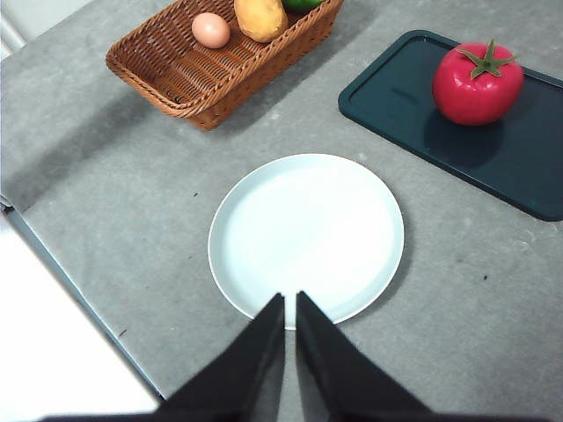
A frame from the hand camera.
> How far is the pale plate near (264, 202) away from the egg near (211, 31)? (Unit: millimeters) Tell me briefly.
Best guess: 261 mm.
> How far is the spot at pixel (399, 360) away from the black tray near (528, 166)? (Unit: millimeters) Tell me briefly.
Best guess: 223 mm.
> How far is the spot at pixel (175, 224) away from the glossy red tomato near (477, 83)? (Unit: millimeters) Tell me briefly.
Best guess: 329 mm.
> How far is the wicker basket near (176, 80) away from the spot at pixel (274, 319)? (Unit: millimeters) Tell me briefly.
Best guess: 506 mm.
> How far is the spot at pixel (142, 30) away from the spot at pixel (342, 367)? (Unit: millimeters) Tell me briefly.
Best guess: 559 mm.
